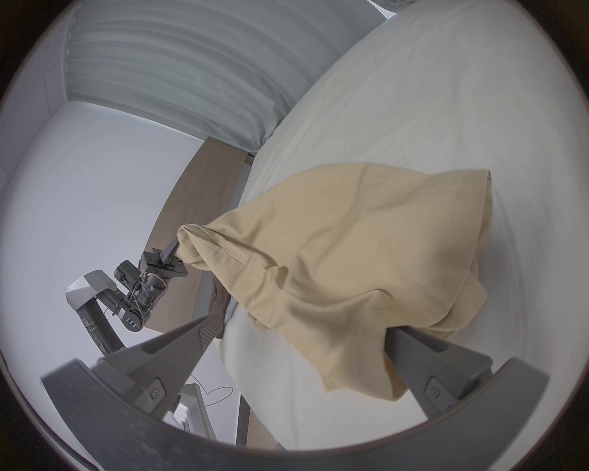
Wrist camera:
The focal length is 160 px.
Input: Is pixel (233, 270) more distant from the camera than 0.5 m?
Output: no
